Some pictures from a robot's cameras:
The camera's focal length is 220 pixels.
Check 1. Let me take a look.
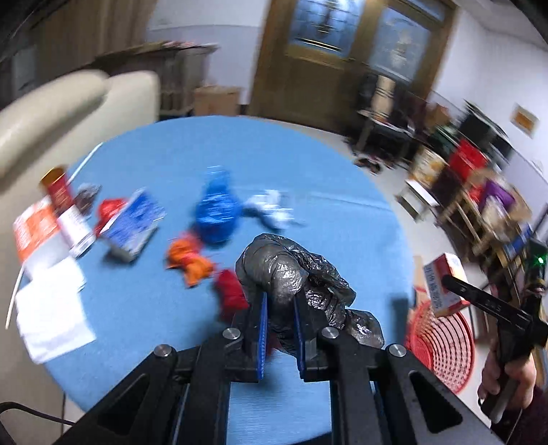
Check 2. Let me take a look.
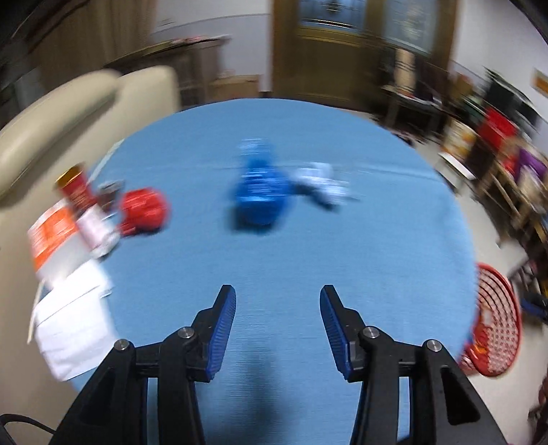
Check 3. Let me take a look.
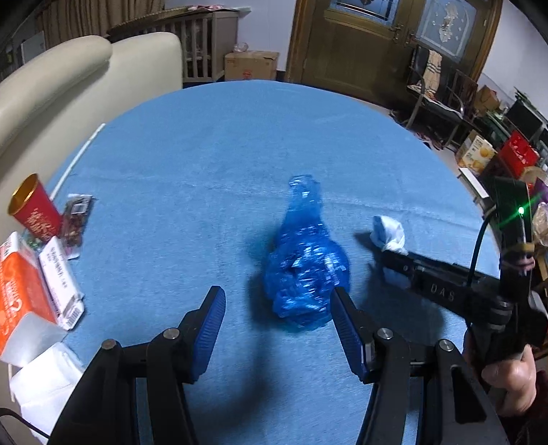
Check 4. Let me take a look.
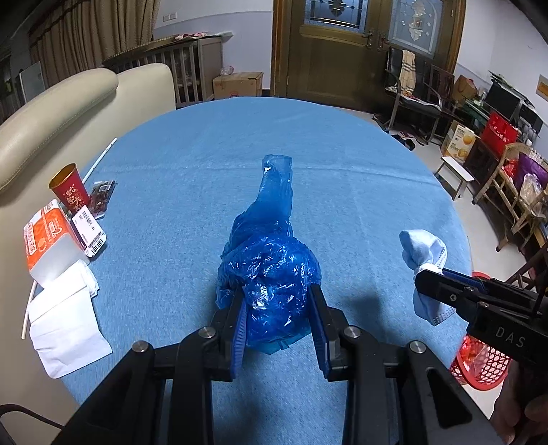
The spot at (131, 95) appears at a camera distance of 51.8 centimetres.
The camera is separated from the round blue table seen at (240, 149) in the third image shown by 30.7 centimetres.
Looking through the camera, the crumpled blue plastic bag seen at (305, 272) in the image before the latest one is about 14.3 centimetres away.
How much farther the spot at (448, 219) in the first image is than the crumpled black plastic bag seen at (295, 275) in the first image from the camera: 137.6 centimetres.
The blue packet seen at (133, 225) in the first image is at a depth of 25.6 centimetres.
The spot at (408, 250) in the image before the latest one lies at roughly 23.3 centimetres from the camera.
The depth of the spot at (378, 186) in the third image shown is 29.3 centimetres.
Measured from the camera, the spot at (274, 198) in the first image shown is 37.8 centimetres away.
